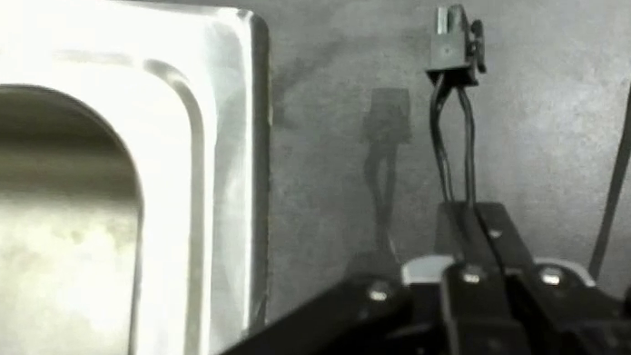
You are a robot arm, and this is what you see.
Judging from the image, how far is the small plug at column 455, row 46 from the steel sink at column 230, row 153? 9.6cm
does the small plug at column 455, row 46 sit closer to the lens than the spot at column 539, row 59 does yes
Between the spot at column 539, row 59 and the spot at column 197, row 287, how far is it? 14.9cm
